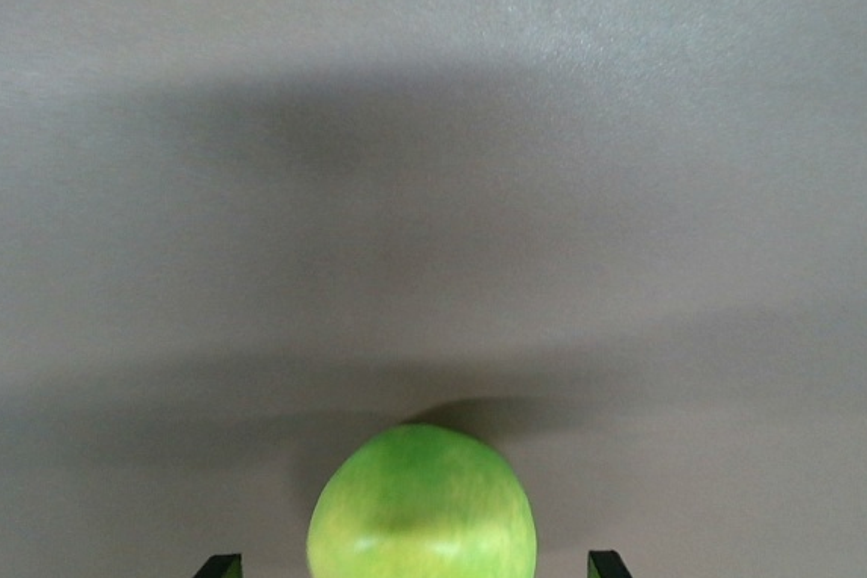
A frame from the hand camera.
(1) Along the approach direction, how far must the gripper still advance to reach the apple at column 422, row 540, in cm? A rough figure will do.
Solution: 2cm or so.
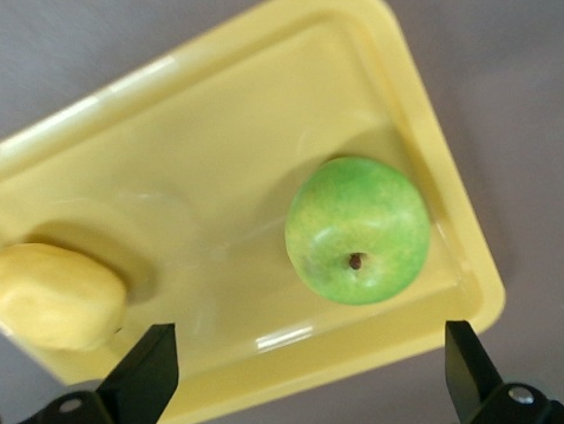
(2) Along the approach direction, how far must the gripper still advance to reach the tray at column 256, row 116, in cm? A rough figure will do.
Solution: 12cm or so.
